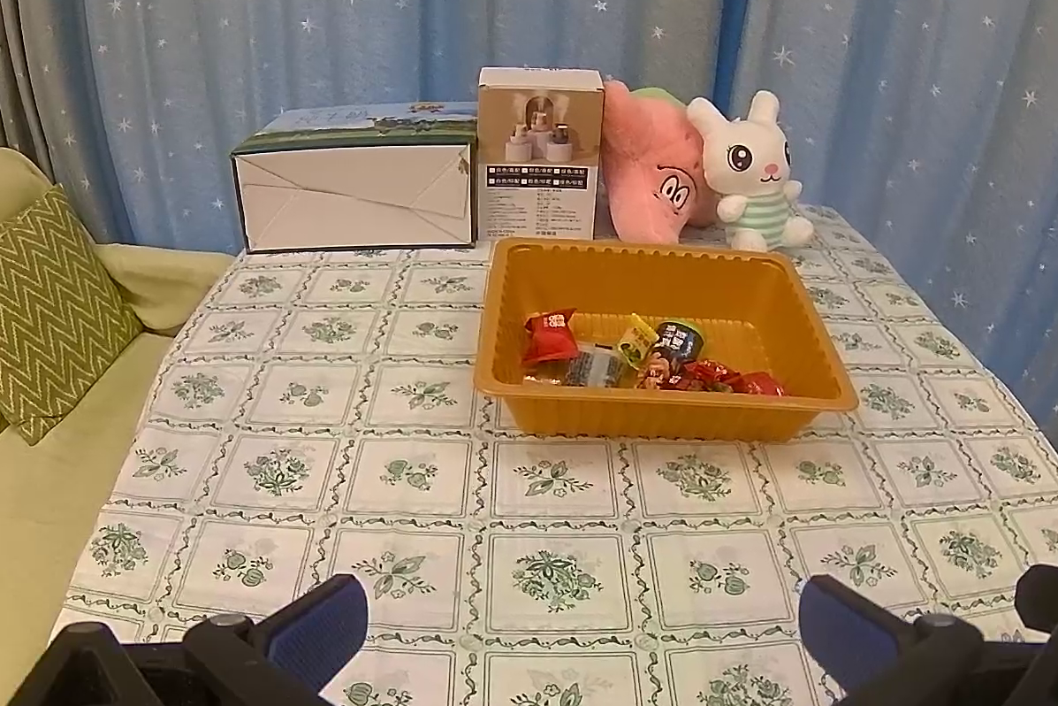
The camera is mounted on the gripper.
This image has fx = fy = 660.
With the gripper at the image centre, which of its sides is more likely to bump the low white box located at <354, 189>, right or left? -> left
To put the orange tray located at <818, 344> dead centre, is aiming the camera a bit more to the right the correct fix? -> yes
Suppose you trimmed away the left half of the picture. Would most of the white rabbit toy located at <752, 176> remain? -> yes
